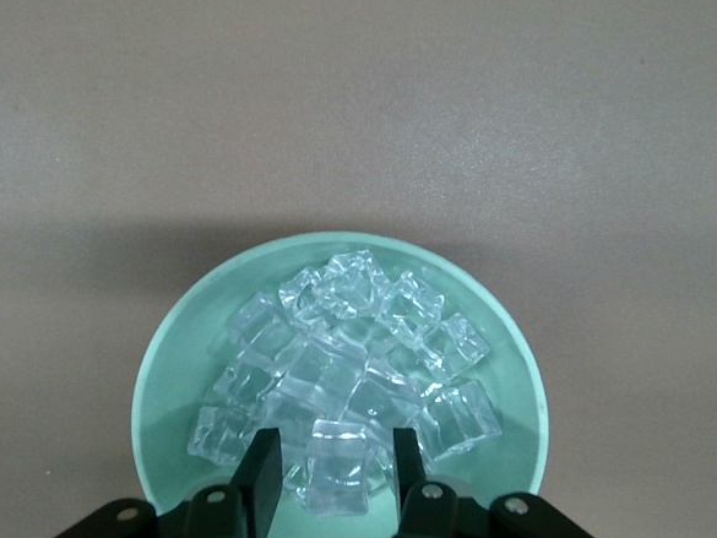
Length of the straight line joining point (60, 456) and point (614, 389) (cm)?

24.7 cm.

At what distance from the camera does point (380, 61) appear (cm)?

18.8 cm.

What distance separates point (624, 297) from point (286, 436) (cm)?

14.7 cm.

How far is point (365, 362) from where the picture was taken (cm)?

17.0 cm.

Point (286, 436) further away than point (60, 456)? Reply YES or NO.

NO.

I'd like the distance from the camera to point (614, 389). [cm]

19.7 cm.

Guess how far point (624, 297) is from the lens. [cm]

19.3 cm.

